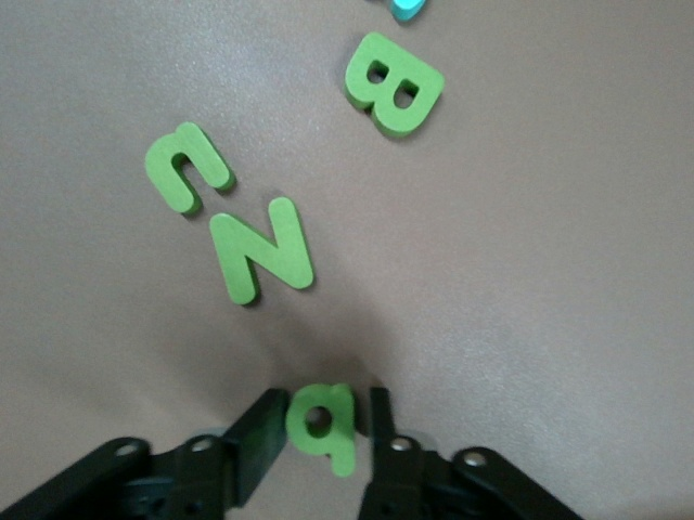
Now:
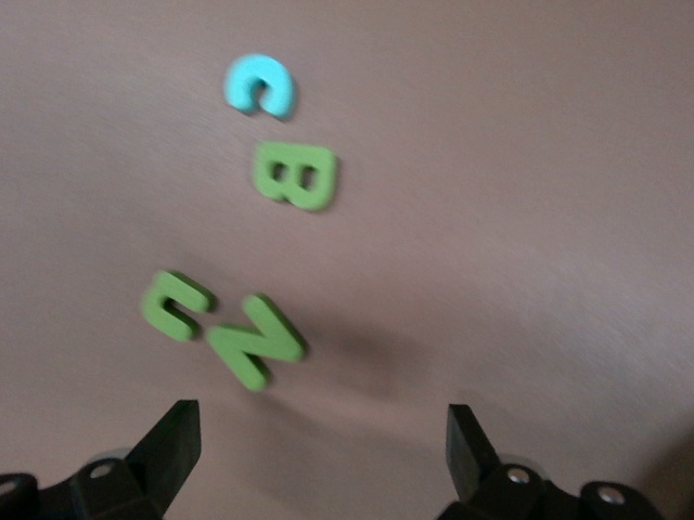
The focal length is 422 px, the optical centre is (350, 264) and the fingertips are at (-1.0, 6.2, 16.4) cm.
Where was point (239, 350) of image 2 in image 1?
[241, 251]
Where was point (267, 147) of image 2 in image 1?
[379, 43]
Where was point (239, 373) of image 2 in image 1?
[229, 277]
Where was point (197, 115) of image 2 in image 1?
out of view
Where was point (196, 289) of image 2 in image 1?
[223, 162]
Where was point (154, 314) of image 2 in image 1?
[159, 168]
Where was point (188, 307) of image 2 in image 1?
[204, 178]
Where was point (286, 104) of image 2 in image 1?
[415, 5]
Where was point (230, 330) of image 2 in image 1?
[241, 226]
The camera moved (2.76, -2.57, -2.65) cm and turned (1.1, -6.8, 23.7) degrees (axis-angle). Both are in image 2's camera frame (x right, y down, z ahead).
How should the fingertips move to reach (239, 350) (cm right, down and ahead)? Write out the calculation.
In image 1: (241, 251)
Lens distortion: small
Without the rotation = (241, 251) rotated by (-1.1, 6.8, -23.7) degrees = (297, 293)
Shift in x = 297 - 239 = 58 px
Pixels from centre = 297 - 350 = -53 px
Depth = (focal length * move right - pixels from centre * move ahead) / shift = (422 * 2.76 - (-53) * (-2.65)) / 58 = (1164.72 - 140.45) / 58 = 1024.27 / 58 = 17.7 cm
Right of the camera = (x - centre x) * depth / focal length = (239 - 350) * 17.7 / 422 = -4.7 cm
Down from the camera = (y - centre y) * depth / focal length = (350 - 264) * 17.7 / 422 = 3.6 cm
From the fingertips = (right, down, depth) - fingertips = (-4.7, 3.6, 17.7) - (-1.0, 6.2, 16.4) = (-3.7, -2.6, 1.3) cm
Is that point where the fingertips would close? no
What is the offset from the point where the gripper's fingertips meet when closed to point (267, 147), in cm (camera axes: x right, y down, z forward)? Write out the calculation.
In image 1: (379, 43)
Lens distortion: small
Without the rotation = (379, 43) rotated by (-1.1, 6.8, -23.7) degrees = (338, 49)
Shift in y = 49 - 147 = -98 px
Pixels from centre = 49 - 264 = -215 px
Depth = (focal length * move down - pixels from centre * move ahead) / shift = (422 * (-2.57) - (-215) * (-2.65)) / (-98) = (-1084.54 - 569.75) / (-98) = -1654.29 / (-98) = 16.9 cm
Right of the camera = (x - centre x) * depth / focal length = (267 - 350) * 16.9 / 422 = -3.3 cm
Down from the camera = (y - centre y) * depth / focal length = (147 - 264) * 16.9 / 422 = -4.7 cm
From the fingertips = (right, down, depth) - fingertips = (-3.3, -4.7, 16.9) - (-1.0, 6.2, 16.4) = (-2.3, -10.9, 0.5) cm
Is that point where the fingertips would close? no
